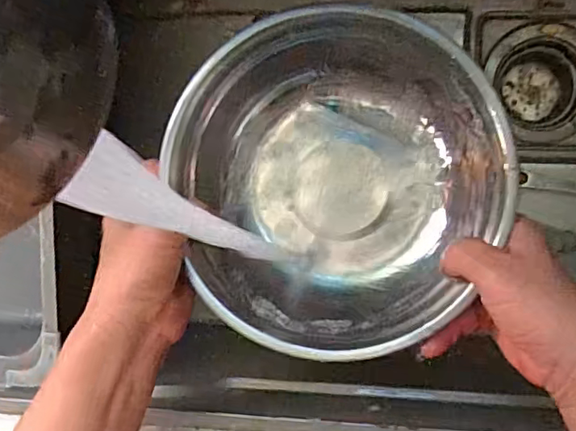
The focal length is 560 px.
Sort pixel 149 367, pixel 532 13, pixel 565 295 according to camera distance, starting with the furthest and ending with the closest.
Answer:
pixel 532 13 > pixel 149 367 > pixel 565 295

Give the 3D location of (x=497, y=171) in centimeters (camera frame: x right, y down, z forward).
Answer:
(11.8, -2.5, 31.1)

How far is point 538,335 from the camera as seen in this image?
0.270 metres

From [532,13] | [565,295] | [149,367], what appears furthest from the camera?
[532,13]

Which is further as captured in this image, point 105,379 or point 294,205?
point 294,205

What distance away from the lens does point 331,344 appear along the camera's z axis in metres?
0.329

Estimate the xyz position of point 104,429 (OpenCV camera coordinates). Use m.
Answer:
(-0.096, 0.112, 0.292)

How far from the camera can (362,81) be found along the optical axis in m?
0.366

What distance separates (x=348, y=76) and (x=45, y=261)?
0.238 metres

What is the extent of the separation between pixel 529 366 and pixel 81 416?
0.235 meters

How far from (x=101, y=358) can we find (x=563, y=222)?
0.418 m

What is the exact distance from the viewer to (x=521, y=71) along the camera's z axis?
559 millimetres

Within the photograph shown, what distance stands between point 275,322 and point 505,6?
37.2 cm

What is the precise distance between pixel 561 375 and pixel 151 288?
0.723 feet

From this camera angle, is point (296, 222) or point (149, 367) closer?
point (149, 367)

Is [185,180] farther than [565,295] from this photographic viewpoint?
Yes

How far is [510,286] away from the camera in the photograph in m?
0.275

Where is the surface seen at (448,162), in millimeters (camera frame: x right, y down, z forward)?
(102, -34, 352)

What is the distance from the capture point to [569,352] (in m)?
0.261

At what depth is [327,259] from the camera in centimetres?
37.9

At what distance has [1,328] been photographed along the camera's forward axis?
1.802 feet

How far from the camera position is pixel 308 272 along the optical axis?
37.9cm

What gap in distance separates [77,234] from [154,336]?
0.116 metres
